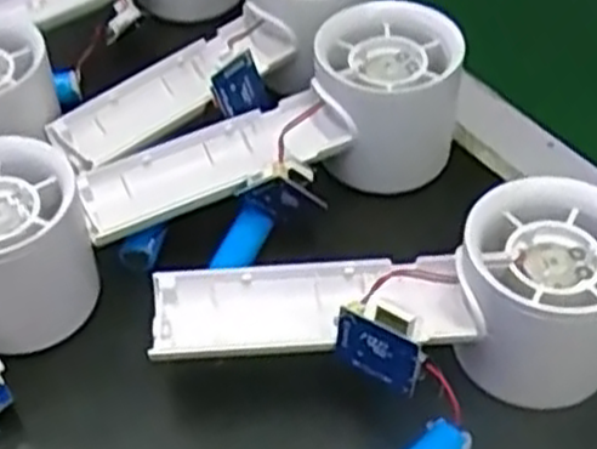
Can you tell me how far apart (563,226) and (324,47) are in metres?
0.12

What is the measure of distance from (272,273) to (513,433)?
10.2cm

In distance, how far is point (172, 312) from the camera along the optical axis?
326mm

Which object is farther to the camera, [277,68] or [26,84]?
[277,68]

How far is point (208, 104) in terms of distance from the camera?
0.38m

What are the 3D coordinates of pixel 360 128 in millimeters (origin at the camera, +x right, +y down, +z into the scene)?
(24, -38, 369)

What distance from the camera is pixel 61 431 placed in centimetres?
32.3

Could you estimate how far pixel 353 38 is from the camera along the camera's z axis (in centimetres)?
38.0

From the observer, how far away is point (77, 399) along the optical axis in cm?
32.8

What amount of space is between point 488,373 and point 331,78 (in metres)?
0.13

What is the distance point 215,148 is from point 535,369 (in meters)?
0.15

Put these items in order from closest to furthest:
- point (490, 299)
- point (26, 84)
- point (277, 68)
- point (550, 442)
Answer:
point (490, 299), point (550, 442), point (26, 84), point (277, 68)

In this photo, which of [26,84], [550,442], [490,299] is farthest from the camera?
[26,84]

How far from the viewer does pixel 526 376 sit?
0.31m

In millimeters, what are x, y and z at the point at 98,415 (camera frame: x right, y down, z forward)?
(-70, 67, 327)

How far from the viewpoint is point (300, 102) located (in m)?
0.38

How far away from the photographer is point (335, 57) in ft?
1.23

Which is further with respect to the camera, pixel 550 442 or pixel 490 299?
pixel 550 442

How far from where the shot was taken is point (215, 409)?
13.17 inches

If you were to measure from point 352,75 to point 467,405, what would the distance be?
0.442 ft

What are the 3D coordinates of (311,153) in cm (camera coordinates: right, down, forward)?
(0.5, -2.7, 36.3)

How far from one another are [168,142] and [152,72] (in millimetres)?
49

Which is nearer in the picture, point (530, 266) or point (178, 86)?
point (530, 266)
